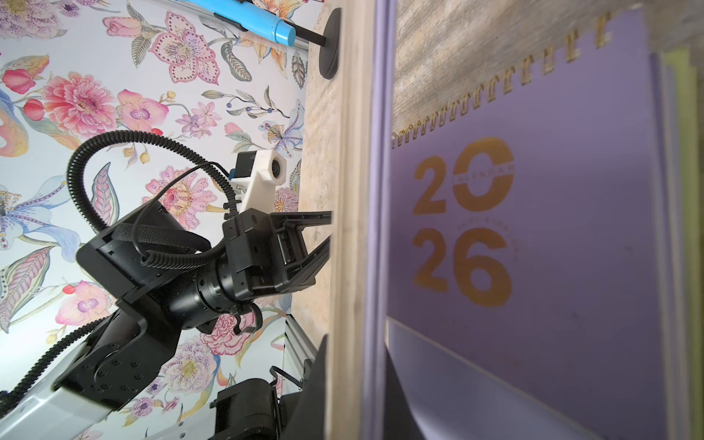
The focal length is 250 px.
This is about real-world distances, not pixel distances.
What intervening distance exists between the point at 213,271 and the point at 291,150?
1.744ft

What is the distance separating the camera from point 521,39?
15.6 centimetres

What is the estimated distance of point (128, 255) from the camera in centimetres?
18.9

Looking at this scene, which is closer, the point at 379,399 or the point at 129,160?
the point at 379,399

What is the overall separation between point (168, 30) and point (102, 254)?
0.67m

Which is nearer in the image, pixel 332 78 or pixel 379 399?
pixel 379 399

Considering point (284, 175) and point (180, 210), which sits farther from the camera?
point (180, 210)

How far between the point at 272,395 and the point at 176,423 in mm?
406

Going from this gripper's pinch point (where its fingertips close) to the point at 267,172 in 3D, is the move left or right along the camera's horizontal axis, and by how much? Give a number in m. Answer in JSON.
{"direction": "left", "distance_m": 0.078}

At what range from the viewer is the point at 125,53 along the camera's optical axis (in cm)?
56.9

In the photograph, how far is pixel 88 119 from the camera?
53.6cm

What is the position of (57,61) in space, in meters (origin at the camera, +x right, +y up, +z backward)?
(-0.608, 0.294, -0.519)

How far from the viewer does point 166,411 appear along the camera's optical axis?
55.8cm

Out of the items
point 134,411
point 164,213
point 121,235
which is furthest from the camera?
point 134,411

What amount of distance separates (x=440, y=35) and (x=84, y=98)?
72.9cm

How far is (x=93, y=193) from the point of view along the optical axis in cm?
53.1

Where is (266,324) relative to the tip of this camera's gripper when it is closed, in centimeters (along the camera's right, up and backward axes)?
(-20.8, -23.1, -56.0)

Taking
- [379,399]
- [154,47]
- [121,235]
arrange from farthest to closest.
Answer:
[154,47], [121,235], [379,399]

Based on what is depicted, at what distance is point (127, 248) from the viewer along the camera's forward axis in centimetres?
18.8

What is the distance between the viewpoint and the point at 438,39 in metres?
0.23

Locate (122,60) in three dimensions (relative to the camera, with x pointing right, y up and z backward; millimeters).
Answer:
(-511, 324, -567)

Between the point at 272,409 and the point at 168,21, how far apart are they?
0.81 metres

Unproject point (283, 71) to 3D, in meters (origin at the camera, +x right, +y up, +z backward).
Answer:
(-0.171, 0.373, -0.707)

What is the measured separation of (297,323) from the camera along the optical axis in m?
0.60

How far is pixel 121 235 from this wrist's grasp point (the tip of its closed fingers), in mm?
191

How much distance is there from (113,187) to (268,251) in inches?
22.23

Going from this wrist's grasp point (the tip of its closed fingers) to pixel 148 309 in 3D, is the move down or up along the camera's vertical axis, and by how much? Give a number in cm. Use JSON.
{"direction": "down", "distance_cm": 3.0}
